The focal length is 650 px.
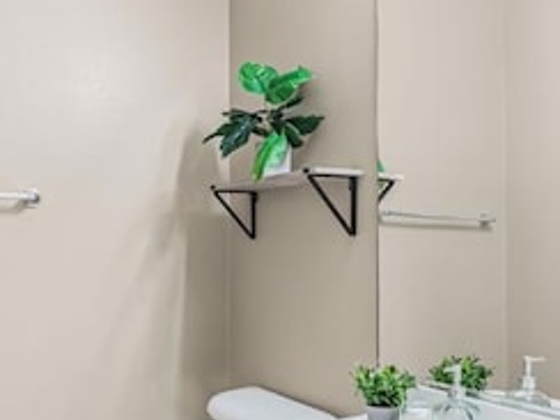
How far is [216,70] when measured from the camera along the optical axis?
224 centimetres

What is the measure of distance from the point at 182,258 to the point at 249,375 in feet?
1.45

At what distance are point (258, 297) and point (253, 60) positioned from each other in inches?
29.8

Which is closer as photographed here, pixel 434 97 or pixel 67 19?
pixel 434 97

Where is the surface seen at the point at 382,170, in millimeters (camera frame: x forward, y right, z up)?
(1591, 244, 89)

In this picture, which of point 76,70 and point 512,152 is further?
point 76,70

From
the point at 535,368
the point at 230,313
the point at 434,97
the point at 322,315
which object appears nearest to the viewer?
the point at 535,368

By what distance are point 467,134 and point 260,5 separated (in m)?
0.96

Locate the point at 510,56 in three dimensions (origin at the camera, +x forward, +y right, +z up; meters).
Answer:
(1.31, 0.45, 0.30)

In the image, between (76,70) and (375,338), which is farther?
(76,70)

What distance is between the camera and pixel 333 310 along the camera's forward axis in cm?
173

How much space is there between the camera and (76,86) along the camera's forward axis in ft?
6.47

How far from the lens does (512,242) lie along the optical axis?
129 centimetres

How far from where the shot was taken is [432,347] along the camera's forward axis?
1.44 metres

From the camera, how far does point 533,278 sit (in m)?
1.26

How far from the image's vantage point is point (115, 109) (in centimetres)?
203

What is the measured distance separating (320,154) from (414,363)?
2.08ft

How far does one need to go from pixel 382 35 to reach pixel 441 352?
30.3 inches

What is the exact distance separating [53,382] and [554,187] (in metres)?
1.45

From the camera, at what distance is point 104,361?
6.42ft

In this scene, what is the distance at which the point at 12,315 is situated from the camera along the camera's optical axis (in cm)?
182

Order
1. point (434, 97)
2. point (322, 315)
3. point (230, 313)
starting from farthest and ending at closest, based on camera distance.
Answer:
point (230, 313)
point (322, 315)
point (434, 97)

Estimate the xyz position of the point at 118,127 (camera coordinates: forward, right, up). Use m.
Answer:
(2.03, -0.51, 0.25)
